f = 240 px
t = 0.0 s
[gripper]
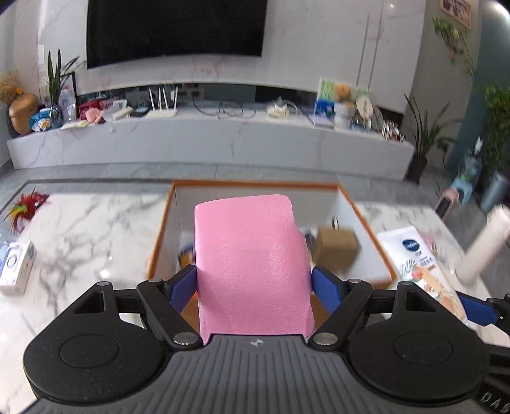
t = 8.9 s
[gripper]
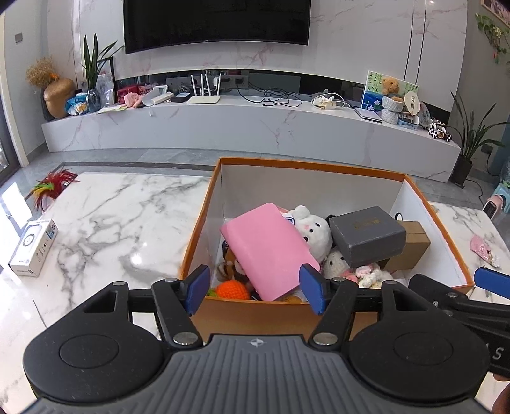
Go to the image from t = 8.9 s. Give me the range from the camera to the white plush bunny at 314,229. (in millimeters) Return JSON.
{"answer_mm": 293}

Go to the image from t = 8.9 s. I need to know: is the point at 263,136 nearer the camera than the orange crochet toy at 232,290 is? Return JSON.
{"answer": false}

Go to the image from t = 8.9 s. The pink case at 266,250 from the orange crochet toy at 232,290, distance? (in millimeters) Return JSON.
{"answer_mm": 57}

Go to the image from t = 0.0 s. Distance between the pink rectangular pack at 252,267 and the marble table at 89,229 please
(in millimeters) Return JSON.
{"answer_mm": 453}

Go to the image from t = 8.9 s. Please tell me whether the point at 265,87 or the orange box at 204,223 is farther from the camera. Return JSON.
{"answer": "point at 265,87"}

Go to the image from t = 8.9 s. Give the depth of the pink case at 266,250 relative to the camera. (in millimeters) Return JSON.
{"answer_mm": 252}

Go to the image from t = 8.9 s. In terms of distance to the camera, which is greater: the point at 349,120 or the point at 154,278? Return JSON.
{"answer": "point at 349,120"}

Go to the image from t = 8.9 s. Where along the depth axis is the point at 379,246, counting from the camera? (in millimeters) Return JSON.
{"answer_mm": 234}

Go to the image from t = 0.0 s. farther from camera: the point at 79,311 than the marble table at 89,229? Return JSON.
{"answer": false}

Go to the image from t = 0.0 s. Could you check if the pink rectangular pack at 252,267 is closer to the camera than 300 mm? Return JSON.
{"answer": true}

